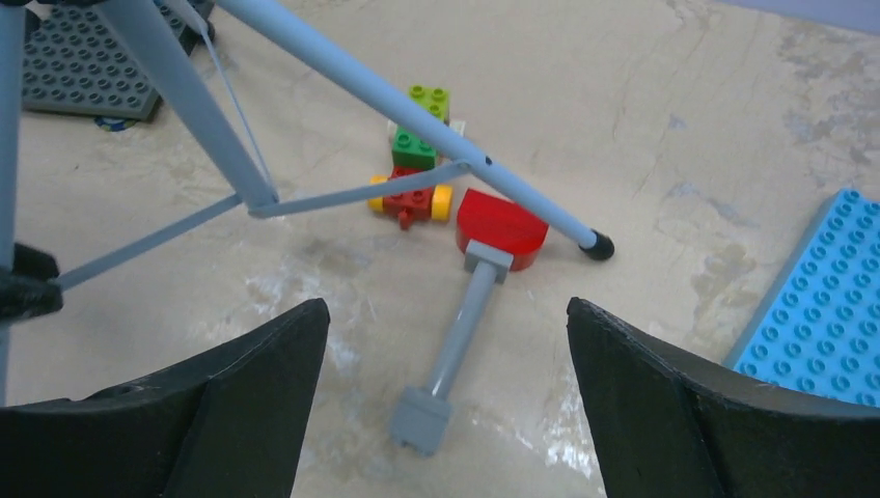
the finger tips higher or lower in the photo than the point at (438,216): lower
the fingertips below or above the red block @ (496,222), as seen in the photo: below
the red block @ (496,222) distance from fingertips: 176 mm
